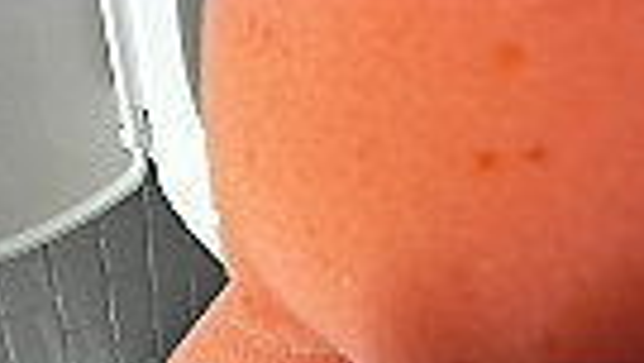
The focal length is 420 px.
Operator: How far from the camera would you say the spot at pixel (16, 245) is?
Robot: 37 cm
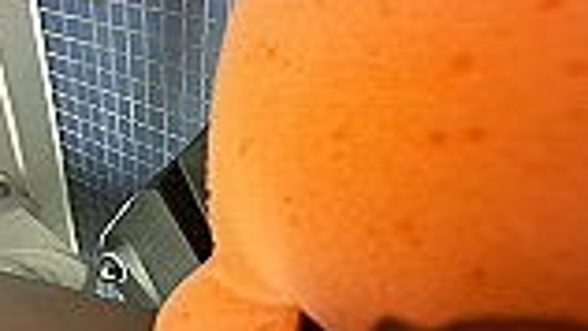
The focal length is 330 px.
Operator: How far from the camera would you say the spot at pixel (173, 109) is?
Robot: 71 cm
